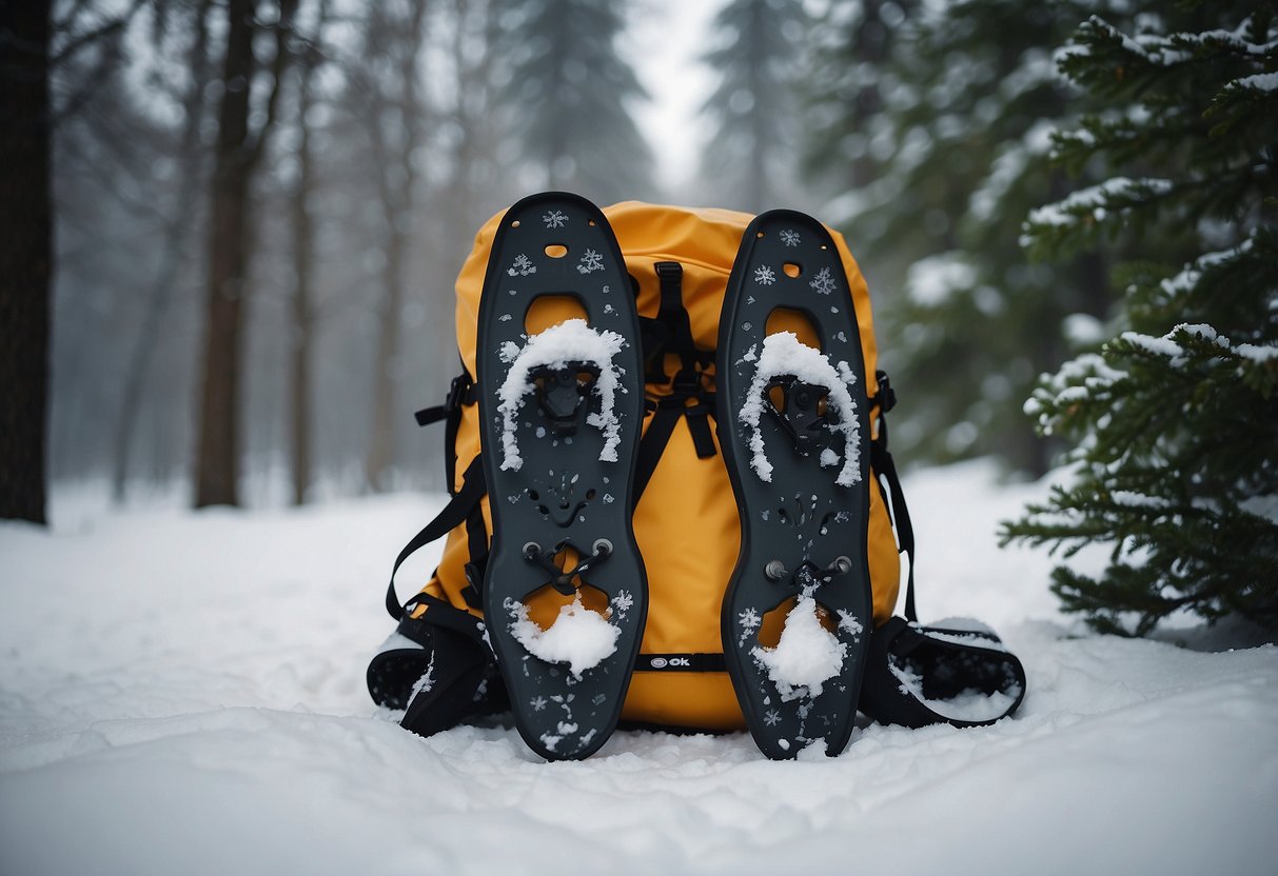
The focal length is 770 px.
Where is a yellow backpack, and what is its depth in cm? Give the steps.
Position in the image: (665, 488)
Edges: (425, 733), (833, 233)
Span in pixels = √((833 − 425)² + (733 − 233)²) = 645 px
Actual span ≈ 65.7 cm
Depth = focal length × actual span ÷ span in pixels = 770 × 65.7 ÷ 645 = 78.4 cm
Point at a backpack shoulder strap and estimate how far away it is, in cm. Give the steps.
Position in the image: (893, 484)
Edges: (878, 372), (913, 619)
Span in pixels = √((913 − 878)² + (619 − 372)²) = 249 px
Actual span ≈ 27.3 cm
Depth = focal length × actual span ÷ span in pixels = 770 × 27.3 ÷ 249 = 84.4 cm
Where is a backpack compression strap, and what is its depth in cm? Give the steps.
Position in the image: (680, 382)
Edges: (636, 502), (675, 262)
Span in pixels = √((675 − 636)² + (502 − 262)²) = 243 px
Actual span ≈ 25.3 cm
Depth = focal length × actual span ÷ span in pixels = 770 × 25.3 ÷ 243 = 80.2 cm
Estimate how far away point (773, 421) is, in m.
0.77
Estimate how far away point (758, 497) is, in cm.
73.8
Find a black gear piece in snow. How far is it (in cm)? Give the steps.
Position in the image: (562, 468)
Edges: (553, 192), (569, 759)
Span in pixels = √((569 − 553)² + (759 − 192)²) = 567 px
Actual span ≈ 54.8 cm
Depth = focal length × actual span ÷ span in pixels = 770 × 54.8 ÷ 567 = 74.4 cm
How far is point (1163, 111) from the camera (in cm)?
89.7
